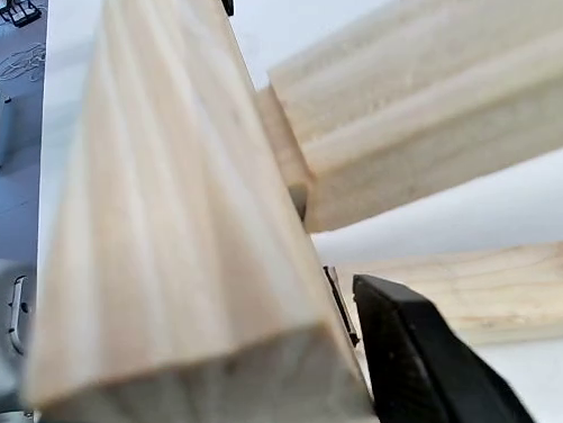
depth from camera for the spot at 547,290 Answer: 13.8 centimeters
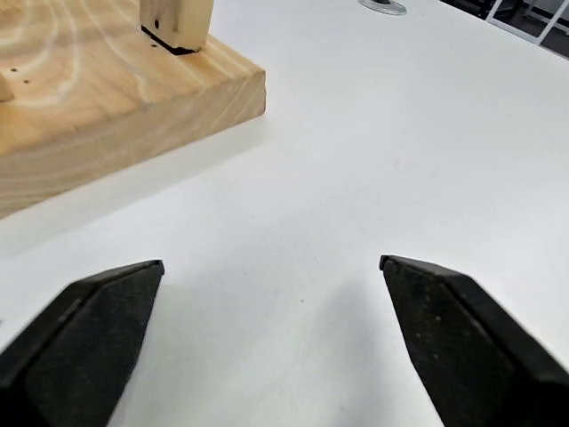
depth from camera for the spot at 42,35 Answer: 15.8 centimeters
